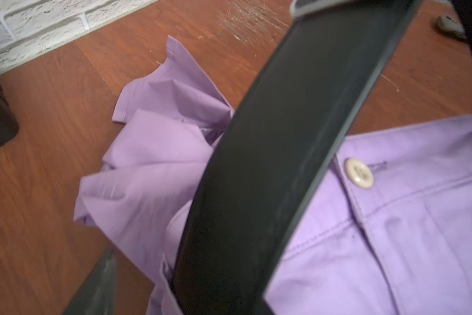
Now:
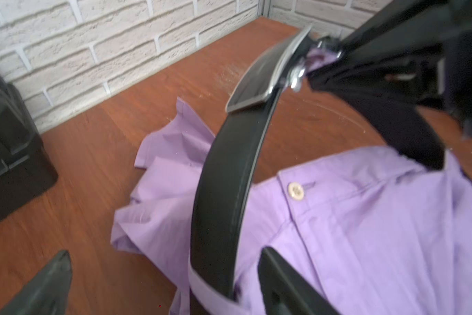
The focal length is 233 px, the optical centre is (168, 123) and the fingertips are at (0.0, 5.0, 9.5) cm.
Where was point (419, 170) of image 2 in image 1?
out of view
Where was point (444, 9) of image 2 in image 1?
out of view
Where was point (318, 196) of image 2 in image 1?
[398, 183]
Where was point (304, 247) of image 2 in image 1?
[380, 272]
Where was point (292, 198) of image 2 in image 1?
[355, 183]
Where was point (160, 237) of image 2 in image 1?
[137, 222]
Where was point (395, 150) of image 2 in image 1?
out of view
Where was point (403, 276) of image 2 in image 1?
out of view
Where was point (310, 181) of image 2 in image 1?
[378, 161]
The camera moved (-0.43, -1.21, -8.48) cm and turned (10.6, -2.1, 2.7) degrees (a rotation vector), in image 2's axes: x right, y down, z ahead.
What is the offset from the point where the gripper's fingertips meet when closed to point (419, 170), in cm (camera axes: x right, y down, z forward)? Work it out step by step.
In image 1: out of view, so can't triangulate
Depth ≈ 18.8 cm
Right of the camera ≈ 20.4 cm
Down from the camera ≈ 3.5 cm
From the fingertips = (right, down, depth) - fingertips = (20.4, 3.5, 18.8) - (0.0, 5.0, 9.5) = (20.4, -1.5, 9.3) cm
Would the fingertips close on that exact spot? no
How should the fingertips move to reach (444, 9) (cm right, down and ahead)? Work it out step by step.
In image 1: out of view, so can't triangulate
Depth ≈ 13.1 cm
Right of the camera ≈ 15.6 cm
Down from the camera ≈ -6.0 cm
From the fingertips = (right, down, depth) - fingertips = (15.6, -6.0, 13.1) - (0.0, 5.0, 9.5) = (15.6, -11.0, 3.6) cm
Would the fingertips close on that exact spot? no
